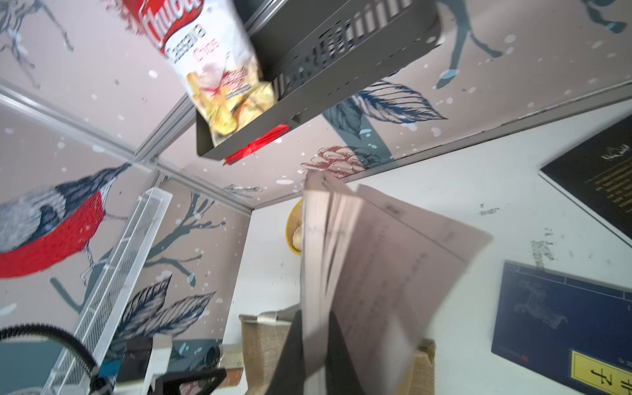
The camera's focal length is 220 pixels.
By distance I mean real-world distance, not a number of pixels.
A straight line from pixel [55, 183] to pixel [319, 338] would be 81.3 centimetres long.
A straight line from pixel [504, 128] to pixel [569, 88] would be 10.2 centimetres long.
A straight line from pixel [170, 342] to pixel [568, 231] would be 57.7 centimetres long.
From the lens, pixel [569, 88] is about 39.8 centimetres away.
From where the picture was taken, pixel [195, 181] is about 80.8 centimetres away.
Pixel [55, 183] has a depth from the camera of 55.5 centimetres.
In this image, the depth of pixel [170, 342] is roughly 26.6 centimetres.
The photo places pixel [504, 128] at a depth of 45.9 centimetres.
